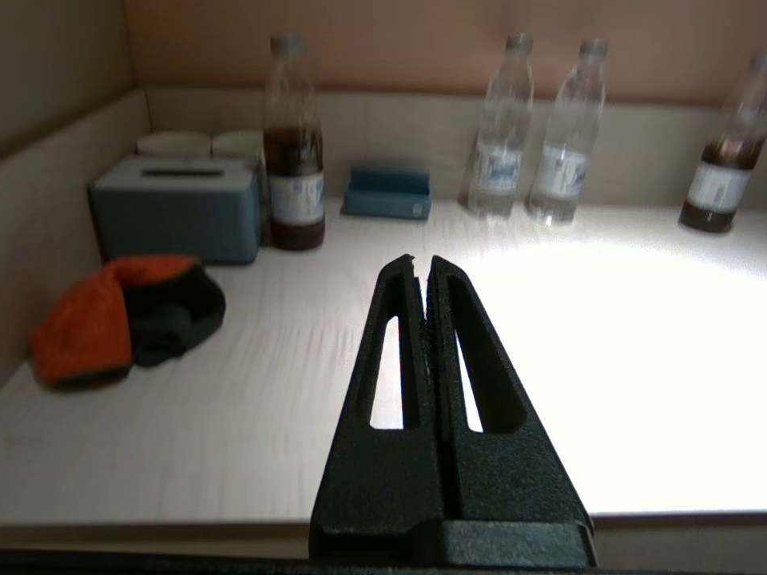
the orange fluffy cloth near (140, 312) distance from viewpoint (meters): 0.433
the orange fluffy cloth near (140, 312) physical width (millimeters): 83
